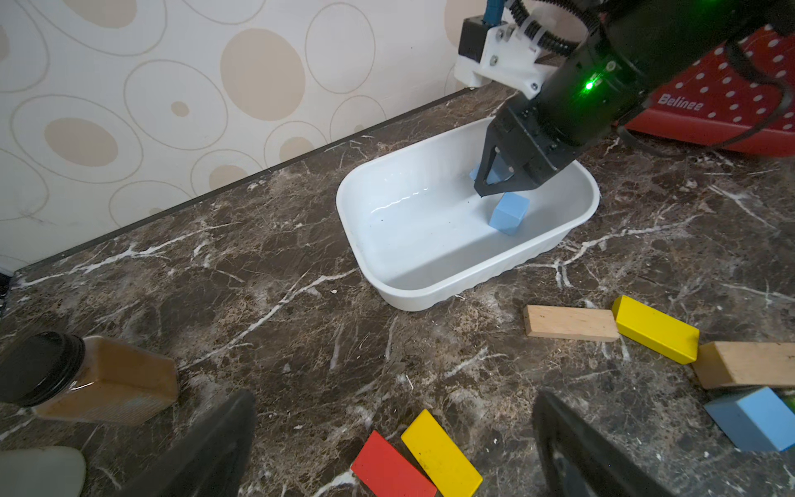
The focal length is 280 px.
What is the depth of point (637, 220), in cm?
32.1
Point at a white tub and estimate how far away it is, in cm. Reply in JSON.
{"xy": [426, 245], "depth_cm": 32.3}
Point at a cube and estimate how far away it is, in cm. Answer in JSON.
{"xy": [509, 213], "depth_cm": 30.1}
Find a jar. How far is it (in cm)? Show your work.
Position in the image: (92, 378)
Edges: (85, 421), (92, 335)
Size in pixels = √((92 - 85)² + (421 - 335)²) = 86 px
Physical size ≈ 6.0 cm
Distance = focal length × physical size / size in pixels = 280 × 6.0 / 86 = 19.5 cm
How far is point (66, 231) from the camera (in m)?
0.381
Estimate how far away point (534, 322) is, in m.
0.257
